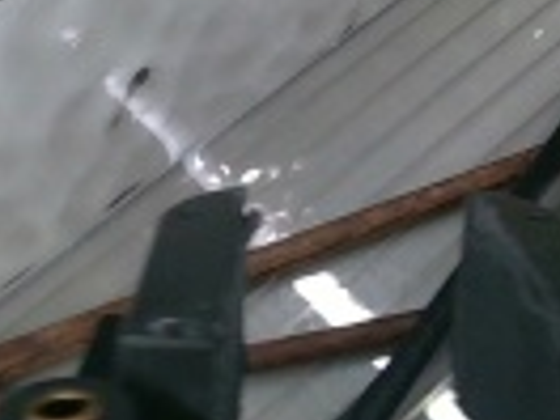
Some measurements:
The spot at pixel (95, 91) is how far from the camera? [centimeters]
Roughly 18.1 centimeters

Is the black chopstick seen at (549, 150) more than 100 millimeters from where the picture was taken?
Yes

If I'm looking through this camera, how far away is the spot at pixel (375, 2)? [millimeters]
Roughly 234 millimeters

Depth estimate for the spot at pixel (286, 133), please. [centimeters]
Roughly 21.9 centimeters

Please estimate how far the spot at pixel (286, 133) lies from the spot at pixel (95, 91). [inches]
Roughly 2.1 inches

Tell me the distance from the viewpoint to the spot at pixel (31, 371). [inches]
Roughly 7.3 inches

